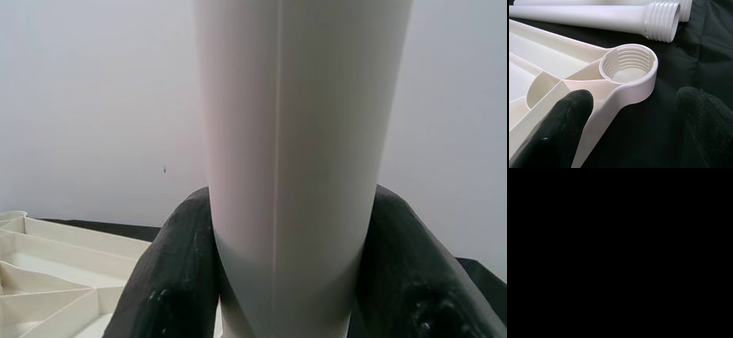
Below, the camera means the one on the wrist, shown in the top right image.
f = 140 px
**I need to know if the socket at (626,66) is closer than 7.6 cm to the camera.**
Nope

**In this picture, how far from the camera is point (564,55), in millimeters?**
213 mm, roughly.

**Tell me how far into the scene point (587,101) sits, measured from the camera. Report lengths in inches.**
That's 3.6 in.

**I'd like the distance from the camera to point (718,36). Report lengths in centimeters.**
Somewhere near 19.6 cm.

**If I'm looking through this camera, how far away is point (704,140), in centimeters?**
Approximately 7.2 cm.

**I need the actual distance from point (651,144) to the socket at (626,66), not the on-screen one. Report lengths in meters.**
They're about 0.087 m apart.

